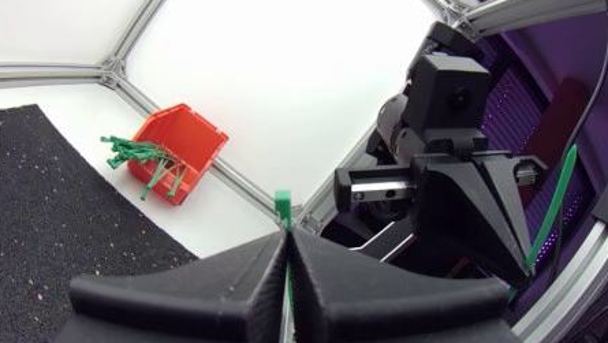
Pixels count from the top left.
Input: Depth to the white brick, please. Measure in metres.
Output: No white brick in view
Input: what depth is pixel (421, 40) at
Measure in metres.
Output: 0.745
